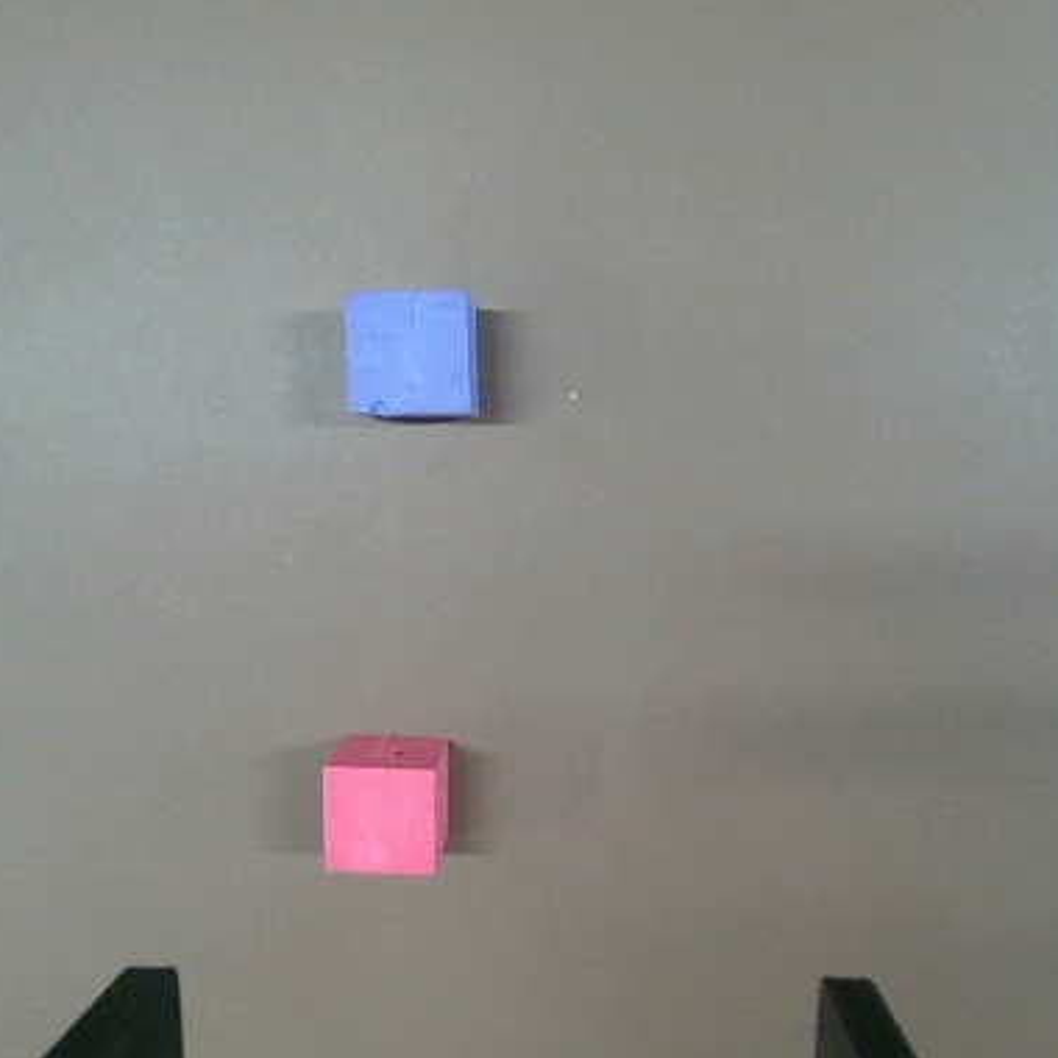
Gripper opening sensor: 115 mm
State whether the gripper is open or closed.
The gripper is open, with its two fingers spread wide apart.

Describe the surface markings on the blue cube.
The blue cube has small nicks and fine cracks on its top face, mostly near the edges.

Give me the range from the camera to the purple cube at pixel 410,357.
53.4 centimeters

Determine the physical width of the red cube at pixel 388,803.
6.8 centimeters

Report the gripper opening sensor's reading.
The gripper opening sensor reads 115 mm.

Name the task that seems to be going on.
Picking up or stacking cubes

